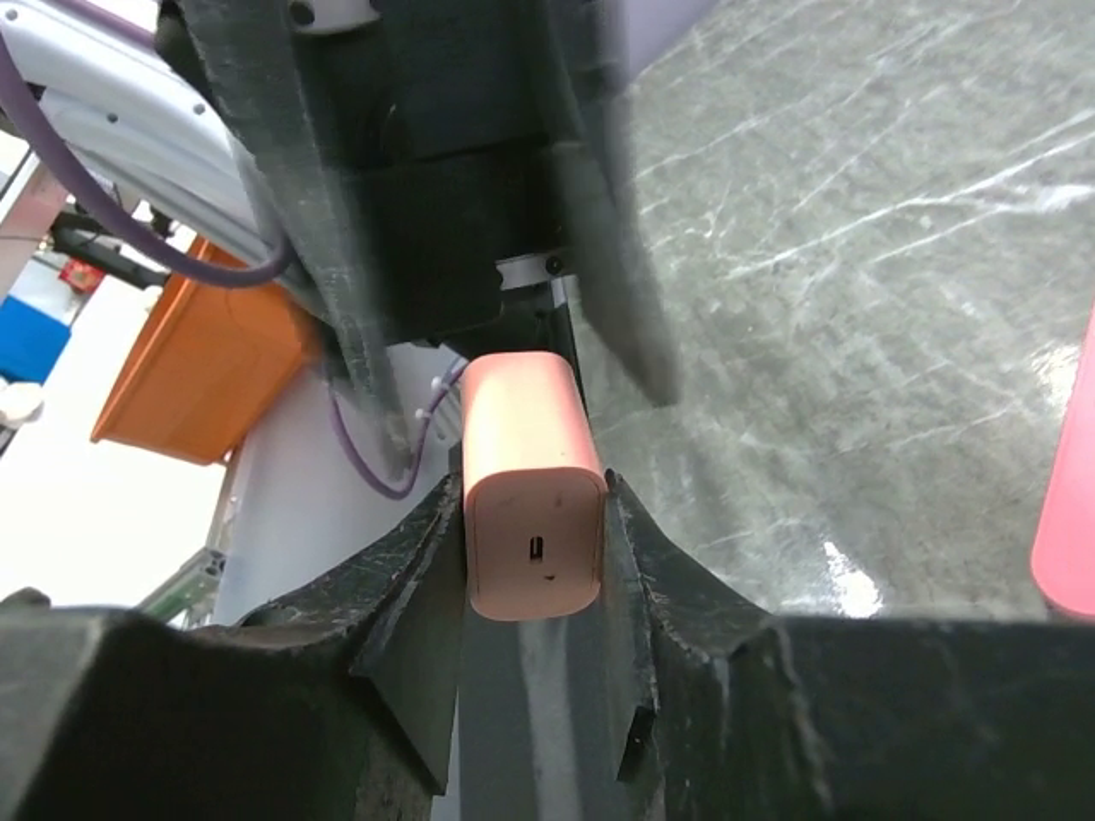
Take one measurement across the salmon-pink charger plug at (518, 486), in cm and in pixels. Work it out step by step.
Real size ≈ 2.5 cm
Endpoints: (463, 488), (603, 484)
Apparent size = sqrt((603 - 463)^2 + (488 - 484)^2) = 140 px
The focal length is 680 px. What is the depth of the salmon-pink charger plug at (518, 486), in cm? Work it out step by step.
Depth = focal length * real size / apparent size = 680 * 2.5 / 140 = 12.1 cm
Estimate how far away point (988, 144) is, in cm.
32.3
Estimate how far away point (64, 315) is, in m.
2.618
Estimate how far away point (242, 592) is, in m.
0.679
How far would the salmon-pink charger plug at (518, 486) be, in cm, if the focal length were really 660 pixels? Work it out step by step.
Depth = focal length * real size / apparent size = 660 * 2.5 / 140 = 11.8 cm
